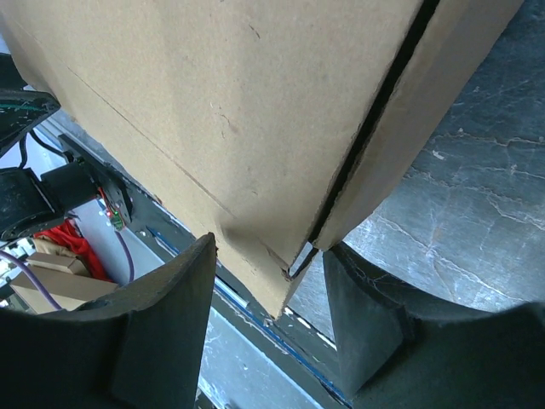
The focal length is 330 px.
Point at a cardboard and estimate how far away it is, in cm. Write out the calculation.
Position in the image: (60, 263)
Edge pixels: (29, 256), (86, 268)
Span in pixels = sqrt((86 - 29)^2 + (268 - 256)^2) = 58 px
True span: about 14.8 cm
Depth = focal length * true span / span in pixels = 330 * 14.8 / 58 = 84.2 cm
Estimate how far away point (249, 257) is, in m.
0.148
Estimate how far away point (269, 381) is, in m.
0.409
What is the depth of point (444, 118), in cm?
13.1
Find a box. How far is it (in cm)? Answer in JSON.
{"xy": [271, 118], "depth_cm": 9.4}
